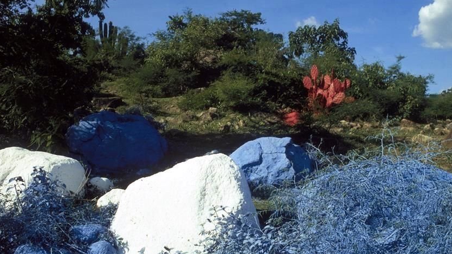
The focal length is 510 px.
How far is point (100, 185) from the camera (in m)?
6.82
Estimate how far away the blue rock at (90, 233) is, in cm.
481.2
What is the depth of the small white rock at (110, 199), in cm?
593.4
